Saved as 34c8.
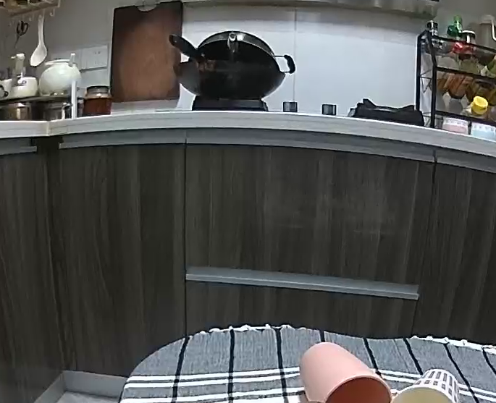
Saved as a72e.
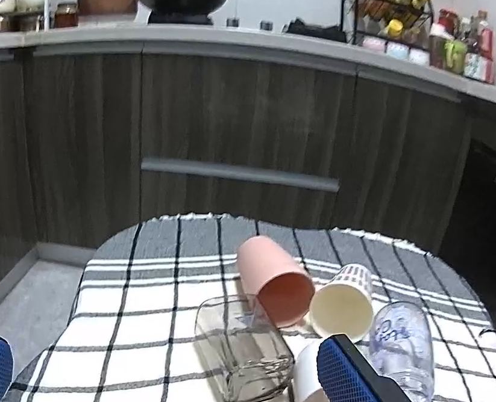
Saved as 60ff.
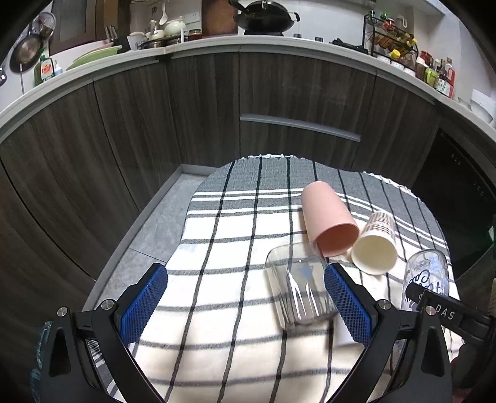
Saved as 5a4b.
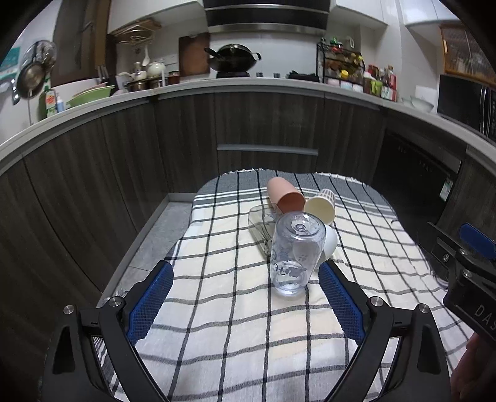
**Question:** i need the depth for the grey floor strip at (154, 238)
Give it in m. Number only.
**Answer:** 1.05

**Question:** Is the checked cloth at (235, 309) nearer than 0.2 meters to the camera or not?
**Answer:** No

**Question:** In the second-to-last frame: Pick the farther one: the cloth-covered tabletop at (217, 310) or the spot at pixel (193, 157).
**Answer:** spot at pixel (193, 157)

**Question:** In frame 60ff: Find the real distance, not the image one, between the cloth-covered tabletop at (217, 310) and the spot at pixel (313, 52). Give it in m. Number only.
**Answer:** 0.88

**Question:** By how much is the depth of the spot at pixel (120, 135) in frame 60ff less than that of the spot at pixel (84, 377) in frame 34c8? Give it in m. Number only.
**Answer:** 0.60

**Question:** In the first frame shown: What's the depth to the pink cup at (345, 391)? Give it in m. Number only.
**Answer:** 0.39

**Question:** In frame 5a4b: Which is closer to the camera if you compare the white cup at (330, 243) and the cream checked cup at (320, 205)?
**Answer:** white cup

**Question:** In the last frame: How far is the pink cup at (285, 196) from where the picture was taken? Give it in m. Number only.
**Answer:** 0.42

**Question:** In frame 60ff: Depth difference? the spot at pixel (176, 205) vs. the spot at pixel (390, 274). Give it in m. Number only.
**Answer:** 0.79

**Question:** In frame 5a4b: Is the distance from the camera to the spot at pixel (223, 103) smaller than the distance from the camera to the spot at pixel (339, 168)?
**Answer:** Yes

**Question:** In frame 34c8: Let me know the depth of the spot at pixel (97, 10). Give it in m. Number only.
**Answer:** 1.59

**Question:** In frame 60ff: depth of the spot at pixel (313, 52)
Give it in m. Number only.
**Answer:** 0.53

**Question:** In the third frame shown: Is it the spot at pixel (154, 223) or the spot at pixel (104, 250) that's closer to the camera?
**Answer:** spot at pixel (104, 250)

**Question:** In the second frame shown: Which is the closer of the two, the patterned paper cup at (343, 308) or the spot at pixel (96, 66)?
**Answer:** patterned paper cup at (343, 308)

